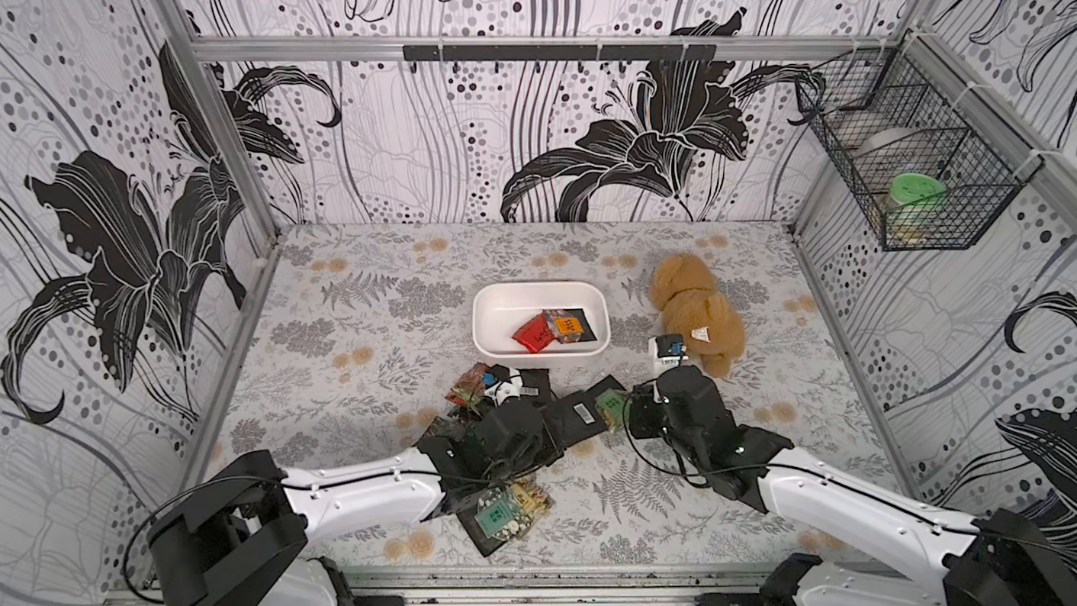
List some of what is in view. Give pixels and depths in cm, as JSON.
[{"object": "green lid cup", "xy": [913, 204], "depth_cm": 72.9}, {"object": "black bar on rail", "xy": [668, 53], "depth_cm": 92.5}, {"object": "black wire basket", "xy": [923, 156], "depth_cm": 81.1}]
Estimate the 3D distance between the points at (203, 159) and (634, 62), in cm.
79.4
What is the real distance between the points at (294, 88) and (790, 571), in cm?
106.7
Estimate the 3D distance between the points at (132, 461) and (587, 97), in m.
0.962
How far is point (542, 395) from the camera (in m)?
0.956
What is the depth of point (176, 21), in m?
0.881
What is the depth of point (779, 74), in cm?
100.3
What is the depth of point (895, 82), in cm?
92.7
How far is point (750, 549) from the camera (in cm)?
81.4
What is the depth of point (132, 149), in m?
0.819
